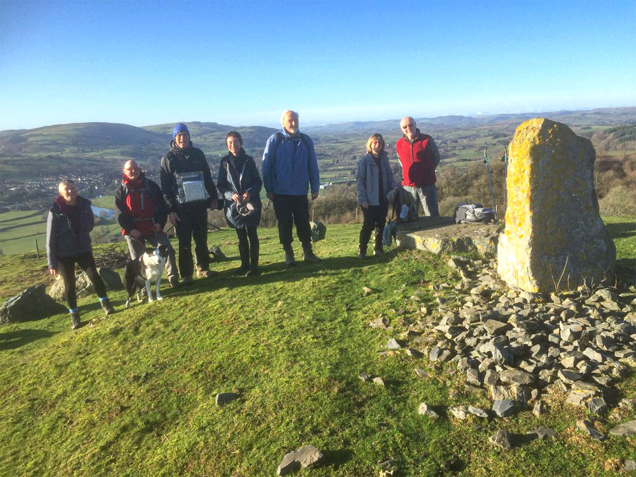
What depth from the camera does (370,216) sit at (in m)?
8.41

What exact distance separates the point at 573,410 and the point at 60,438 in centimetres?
525

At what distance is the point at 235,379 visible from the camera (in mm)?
4859

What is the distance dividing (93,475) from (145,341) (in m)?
2.53

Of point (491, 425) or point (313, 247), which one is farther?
point (313, 247)

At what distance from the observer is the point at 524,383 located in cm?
398

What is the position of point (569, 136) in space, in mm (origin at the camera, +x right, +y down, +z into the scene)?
(3856, -1561, 6004)

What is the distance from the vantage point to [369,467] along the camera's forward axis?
329cm

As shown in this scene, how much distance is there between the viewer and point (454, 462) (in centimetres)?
324

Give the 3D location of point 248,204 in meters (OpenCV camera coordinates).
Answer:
(-1.40, -0.68, 7.84)

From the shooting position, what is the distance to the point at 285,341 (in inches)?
218

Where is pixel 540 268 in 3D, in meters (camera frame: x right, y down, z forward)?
(3.35, 0.45, 5.88)

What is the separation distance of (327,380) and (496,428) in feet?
5.92

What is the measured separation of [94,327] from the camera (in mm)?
6871

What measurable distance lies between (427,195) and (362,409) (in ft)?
22.0

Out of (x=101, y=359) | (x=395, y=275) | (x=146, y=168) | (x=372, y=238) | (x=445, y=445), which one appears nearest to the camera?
(x=445, y=445)

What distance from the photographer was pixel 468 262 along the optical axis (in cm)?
743

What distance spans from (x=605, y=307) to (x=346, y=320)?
138 inches

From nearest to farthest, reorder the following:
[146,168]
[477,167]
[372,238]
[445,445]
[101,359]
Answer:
[445,445] → [101,359] → [372,238] → [477,167] → [146,168]

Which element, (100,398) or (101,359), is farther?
(101,359)

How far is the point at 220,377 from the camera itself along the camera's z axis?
4.95 meters

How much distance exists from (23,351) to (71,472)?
3.85m

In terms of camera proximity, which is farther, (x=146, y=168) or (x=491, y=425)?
(x=146, y=168)
